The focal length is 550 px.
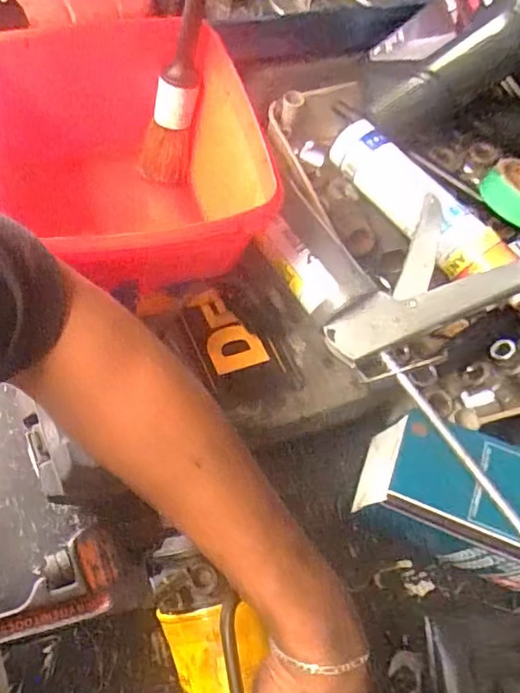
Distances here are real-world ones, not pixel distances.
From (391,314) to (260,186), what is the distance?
0.455 ft

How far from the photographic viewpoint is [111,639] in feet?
1.325

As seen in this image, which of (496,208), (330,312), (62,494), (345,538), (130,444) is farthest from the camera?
(496,208)

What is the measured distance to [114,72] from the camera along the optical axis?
0.442 m

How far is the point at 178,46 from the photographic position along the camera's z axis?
1.415ft

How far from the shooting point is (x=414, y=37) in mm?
609

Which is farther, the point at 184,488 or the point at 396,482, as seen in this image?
the point at 396,482

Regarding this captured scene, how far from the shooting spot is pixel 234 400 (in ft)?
1.448

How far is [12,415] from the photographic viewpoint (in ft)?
1.559

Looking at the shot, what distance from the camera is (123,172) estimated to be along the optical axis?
509mm

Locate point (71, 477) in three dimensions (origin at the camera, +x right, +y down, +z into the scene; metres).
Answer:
(-0.146, 0.102, 0.392)

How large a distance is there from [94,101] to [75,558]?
373 millimetres

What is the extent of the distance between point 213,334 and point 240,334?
0.076 feet

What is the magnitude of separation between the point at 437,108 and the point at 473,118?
1.92 inches

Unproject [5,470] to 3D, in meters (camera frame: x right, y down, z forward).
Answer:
(-0.231, 0.113, 0.449)

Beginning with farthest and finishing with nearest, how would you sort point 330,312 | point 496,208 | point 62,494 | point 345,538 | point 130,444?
point 496,208 > point 345,538 > point 330,312 > point 62,494 > point 130,444

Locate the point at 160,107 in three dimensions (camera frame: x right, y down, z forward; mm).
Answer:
(-87, -190, 461)

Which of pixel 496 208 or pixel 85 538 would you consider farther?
pixel 496 208

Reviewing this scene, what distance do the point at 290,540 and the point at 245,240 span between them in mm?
203

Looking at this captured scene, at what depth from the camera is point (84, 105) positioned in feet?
1.493

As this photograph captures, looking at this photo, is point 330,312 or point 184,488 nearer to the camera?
point 184,488

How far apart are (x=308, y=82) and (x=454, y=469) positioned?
438 mm

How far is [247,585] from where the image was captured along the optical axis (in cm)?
29.5
